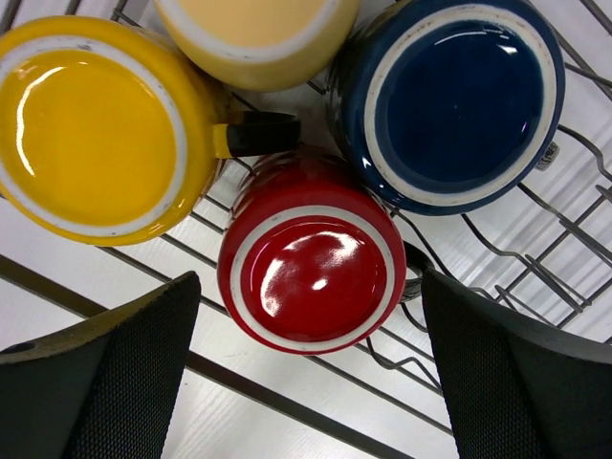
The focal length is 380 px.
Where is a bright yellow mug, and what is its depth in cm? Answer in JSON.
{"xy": [116, 133], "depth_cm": 13.1}
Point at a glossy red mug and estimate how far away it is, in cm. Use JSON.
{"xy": [311, 273], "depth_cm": 15.6}
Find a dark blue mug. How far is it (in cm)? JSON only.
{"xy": [447, 88], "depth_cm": 13.3}
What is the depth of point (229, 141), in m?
0.15
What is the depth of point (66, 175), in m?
0.14
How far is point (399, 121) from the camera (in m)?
0.14
